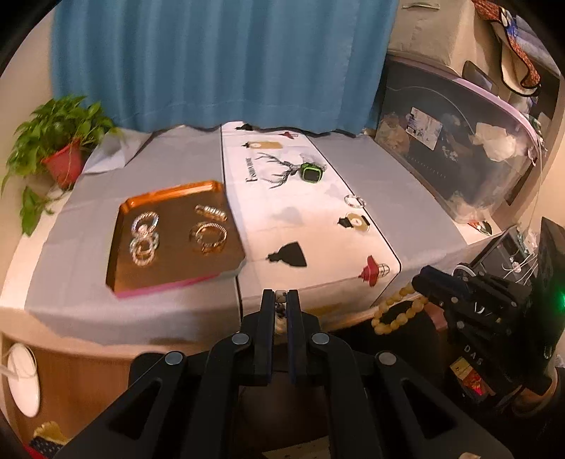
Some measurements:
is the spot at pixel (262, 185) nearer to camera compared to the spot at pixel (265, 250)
no

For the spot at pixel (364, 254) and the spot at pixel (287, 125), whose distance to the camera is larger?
spot at pixel (287, 125)

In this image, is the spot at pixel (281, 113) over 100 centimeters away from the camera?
no

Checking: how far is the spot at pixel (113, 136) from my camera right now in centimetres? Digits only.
46.8

